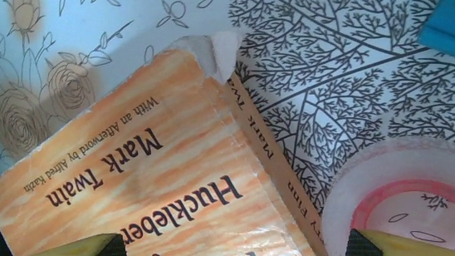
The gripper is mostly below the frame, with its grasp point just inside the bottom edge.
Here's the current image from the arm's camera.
### vertical gripper-frame offset to the pink-and-red tape roll at (413, 207)?
Offset is 0.009 m up.

### how much left or right till im lined up with the pink-and-red tape roll at (413, 207)
Probably 0.053 m right.

### How much more forward travel do the fingers need to be level with the pink-and-red tape roll at (413, 207)?
Roughly 0.007 m.

